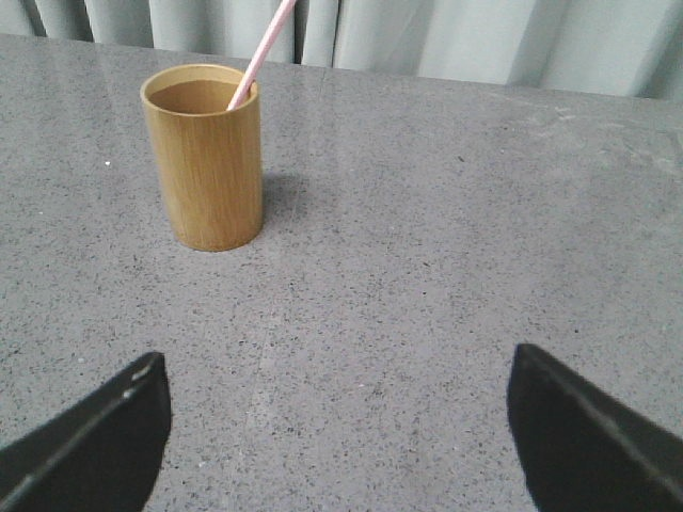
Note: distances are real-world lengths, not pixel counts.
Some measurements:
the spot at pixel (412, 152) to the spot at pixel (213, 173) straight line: 0.26 metres
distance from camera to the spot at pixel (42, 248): 0.43 metres
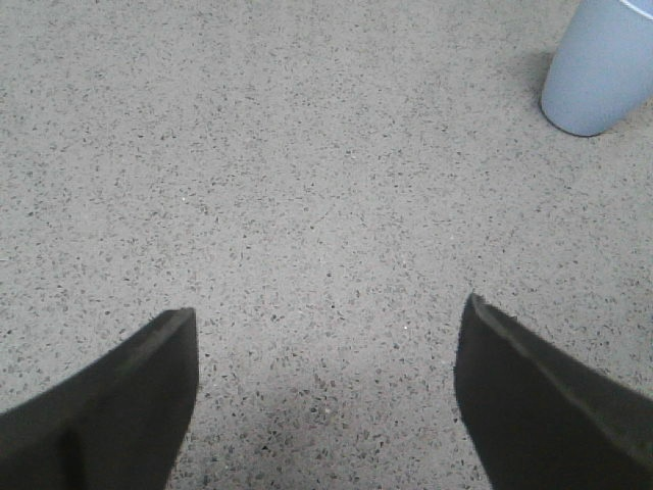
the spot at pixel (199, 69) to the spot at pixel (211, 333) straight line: 0.20 metres
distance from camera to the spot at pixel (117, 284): 0.27 metres
